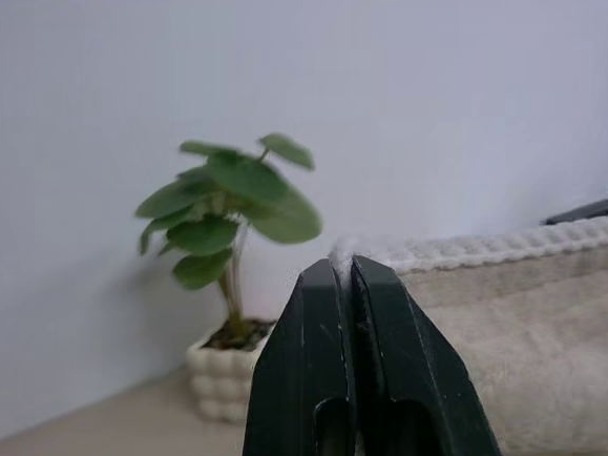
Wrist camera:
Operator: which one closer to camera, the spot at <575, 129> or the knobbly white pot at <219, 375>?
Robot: the knobbly white pot at <219, 375>
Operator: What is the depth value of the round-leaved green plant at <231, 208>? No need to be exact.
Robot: 36 cm
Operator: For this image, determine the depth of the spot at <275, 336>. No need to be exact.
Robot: 7 cm
